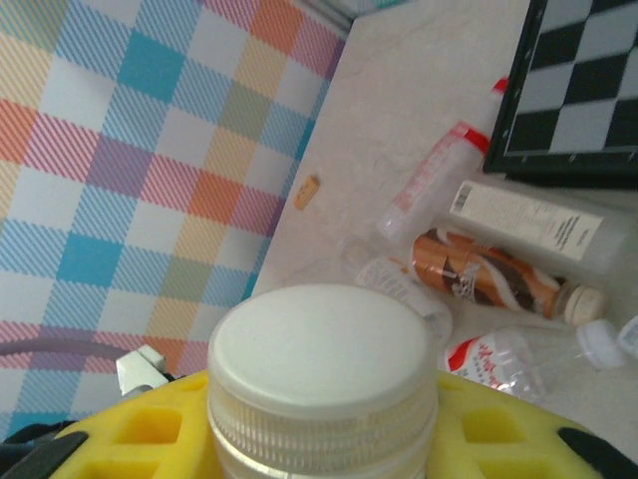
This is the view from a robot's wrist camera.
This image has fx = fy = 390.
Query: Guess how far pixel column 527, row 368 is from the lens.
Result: Roughly 288 millimeters.
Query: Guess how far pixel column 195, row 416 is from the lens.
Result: Roughly 69 millimeters.
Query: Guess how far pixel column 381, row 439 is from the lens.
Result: Roughly 52 millimeters.
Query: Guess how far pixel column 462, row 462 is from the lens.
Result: Roughly 55 millimeters.
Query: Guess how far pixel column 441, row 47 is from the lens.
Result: Roughly 527 millimeters.
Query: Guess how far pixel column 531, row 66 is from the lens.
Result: Roughly 362 millimeters.
